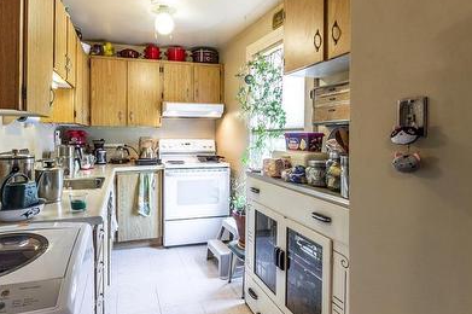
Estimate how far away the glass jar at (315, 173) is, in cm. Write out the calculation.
Endpoints: (316, 160), (316, 186)
Real size ~ 14.2 cm
Size in pixels = 186 - 160 = 26 px
Focal length ~ 280 px
Distance from the camera = focal length * real size / size in pixels = 280 * 14.2 / 26 = 152.9 cm
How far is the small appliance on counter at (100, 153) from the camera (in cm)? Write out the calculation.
Endpoints: (98, 139), (101, 164)
Real size ~ 31.2 cm
Size in pixels = sqrt((101 - 98)**2 + (164 - 139)**2) = 25 px
Distance from the camera = focal length * real size / size in pixels = 280 * 31.2 / 25 = 349.4 cm
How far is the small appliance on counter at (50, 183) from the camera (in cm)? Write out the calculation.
Endpoints: (50, 158), (50, 203)
Real size ~ 25.1 cm
Size in pixels = 203 - 158 = 45 px
Distance from the camera = focal length * real size / size in pixels = 280 * 25.1 / 45 = 156.2 cm
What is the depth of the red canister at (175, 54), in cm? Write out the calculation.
Endpoints: (166, 53), (186, 53)
Real size ~ 26.2 cm
Size in pixels = 186 - 166 = 20 px
Distance from the camera = focal length * real size / size in pixels = 280 * 26.2 / 20 = 366.8 cm
